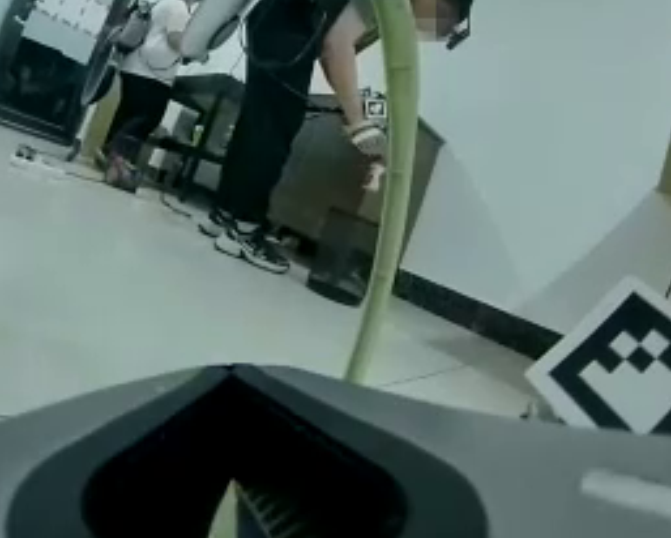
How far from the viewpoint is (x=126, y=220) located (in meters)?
1.080

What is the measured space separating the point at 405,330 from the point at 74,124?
3.166m

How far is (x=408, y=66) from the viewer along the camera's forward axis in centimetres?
23.7

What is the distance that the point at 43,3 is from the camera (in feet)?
6.839

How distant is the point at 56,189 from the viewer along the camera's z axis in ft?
3.382

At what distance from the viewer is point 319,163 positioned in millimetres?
1615

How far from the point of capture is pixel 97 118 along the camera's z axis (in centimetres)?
241.6

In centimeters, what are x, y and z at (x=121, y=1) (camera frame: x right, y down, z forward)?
(-177.1, -232.2, 254.7)

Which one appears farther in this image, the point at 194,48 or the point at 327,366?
the point at 194,48

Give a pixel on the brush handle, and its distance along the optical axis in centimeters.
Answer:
(398, 173), 26.4 centimeters

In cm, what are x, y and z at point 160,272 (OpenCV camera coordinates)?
(-35.5, 1.8, 76.5)

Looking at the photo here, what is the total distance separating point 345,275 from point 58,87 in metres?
3.015

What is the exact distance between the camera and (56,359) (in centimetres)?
33.3

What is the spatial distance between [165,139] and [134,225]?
4.776 ft

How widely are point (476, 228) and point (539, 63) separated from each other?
75.9 cm

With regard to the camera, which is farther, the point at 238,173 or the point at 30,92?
the point at 30,92

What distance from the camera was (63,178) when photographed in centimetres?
124.3
